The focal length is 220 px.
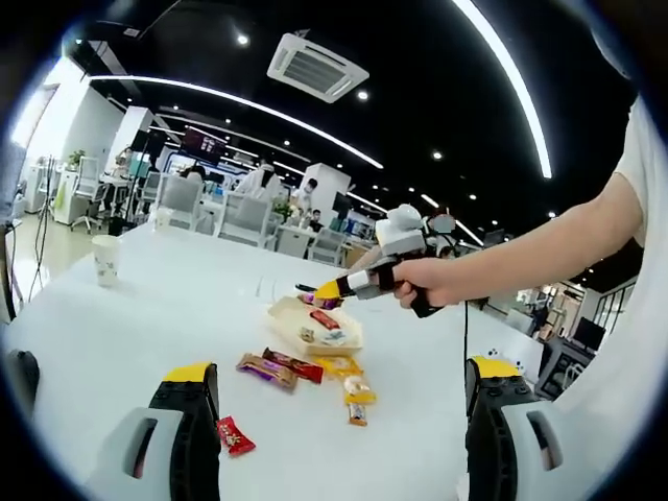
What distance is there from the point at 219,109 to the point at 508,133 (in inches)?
215.93

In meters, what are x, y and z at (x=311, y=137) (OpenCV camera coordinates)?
(-0.622, -2.833, 4.511)

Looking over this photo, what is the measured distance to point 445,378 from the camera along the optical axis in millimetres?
404

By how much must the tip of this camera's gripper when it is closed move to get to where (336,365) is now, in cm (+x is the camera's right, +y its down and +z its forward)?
(-0.1, 12.4, 21.3)

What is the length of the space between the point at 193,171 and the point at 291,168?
14.566ft

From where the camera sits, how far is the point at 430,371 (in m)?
0.43

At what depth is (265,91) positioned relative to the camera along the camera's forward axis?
2.67 meters

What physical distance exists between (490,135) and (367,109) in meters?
1.86

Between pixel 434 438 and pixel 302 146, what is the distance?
595.7 cm

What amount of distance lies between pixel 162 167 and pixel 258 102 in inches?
140.32

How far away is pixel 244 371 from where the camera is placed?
0.26 meters

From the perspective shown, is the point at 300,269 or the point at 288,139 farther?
the point at 288,139

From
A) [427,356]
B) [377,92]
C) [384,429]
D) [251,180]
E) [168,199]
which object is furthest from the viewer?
[377,92]

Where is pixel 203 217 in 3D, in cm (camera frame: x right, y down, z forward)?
(-134.4, -42.2, 186.8)

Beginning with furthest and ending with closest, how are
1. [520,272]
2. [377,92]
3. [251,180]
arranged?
1. [377,92]
2. [251,180]
3. [520,272]

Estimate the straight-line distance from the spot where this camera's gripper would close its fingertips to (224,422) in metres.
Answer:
0.16

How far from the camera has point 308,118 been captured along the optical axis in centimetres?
332.2

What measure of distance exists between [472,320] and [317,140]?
15.994 ft

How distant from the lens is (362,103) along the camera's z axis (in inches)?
104.83

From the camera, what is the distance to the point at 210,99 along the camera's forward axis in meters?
3.10

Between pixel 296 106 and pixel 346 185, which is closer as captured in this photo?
pixel 296 106

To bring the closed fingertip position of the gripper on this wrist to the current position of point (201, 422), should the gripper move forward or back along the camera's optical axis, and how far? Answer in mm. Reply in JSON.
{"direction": "back", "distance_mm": 73}

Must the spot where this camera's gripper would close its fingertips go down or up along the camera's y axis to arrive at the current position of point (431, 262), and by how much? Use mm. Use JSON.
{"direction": "up", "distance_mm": 47}

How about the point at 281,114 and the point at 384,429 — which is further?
the point at 281,114

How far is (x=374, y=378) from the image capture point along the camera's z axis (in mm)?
352

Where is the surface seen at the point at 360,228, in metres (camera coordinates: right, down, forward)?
(0.554, -0.807, 5.499)

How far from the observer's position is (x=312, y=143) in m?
4.81
